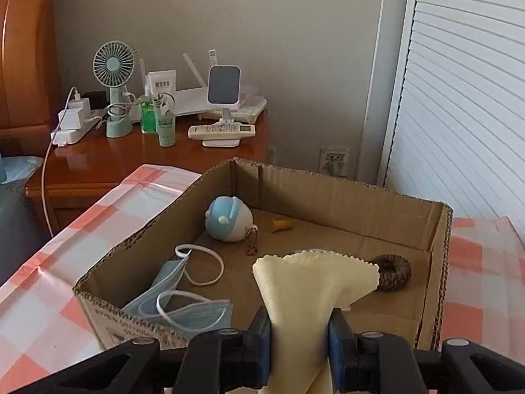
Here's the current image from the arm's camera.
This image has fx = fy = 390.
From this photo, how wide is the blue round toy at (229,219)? roughly 4.9 cm
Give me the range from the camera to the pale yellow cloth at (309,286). Approximately 14.3 cm.
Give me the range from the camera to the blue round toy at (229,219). Looks like 37.6 cm.
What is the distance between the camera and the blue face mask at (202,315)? The blue face mask at (202,315) sits about 27.4 cm away.
